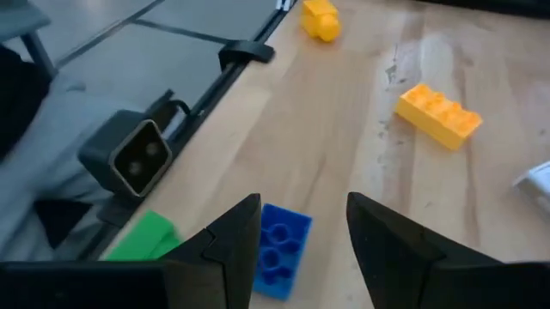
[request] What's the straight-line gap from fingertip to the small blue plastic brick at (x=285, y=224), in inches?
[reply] 2.5 in
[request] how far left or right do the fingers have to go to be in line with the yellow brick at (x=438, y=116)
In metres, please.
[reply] right by 0.125 m
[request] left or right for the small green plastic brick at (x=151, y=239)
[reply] left
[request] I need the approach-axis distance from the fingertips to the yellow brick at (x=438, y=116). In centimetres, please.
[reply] 13.4 cm
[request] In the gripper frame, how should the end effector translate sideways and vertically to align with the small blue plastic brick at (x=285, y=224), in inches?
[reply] left by 0.2 in, down by 1.7 in
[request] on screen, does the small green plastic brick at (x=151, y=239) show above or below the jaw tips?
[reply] below
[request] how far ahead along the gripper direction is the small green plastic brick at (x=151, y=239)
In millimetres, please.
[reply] 29 mm
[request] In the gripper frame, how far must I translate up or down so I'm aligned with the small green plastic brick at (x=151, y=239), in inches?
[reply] down by 1.6 in
